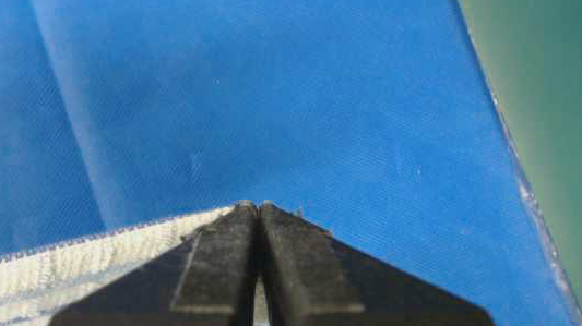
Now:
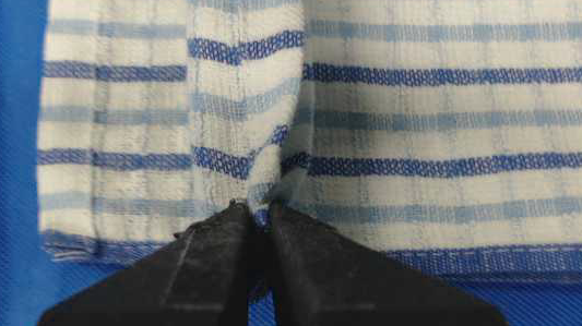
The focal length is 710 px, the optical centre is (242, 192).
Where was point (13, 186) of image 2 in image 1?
out of view
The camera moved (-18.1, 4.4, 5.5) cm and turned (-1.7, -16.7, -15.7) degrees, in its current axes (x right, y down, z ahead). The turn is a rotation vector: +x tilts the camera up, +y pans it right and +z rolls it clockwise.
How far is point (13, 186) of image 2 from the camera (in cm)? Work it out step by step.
In image 1: out of view, so can't triangulate
Depth by eye: about 20.7 cm
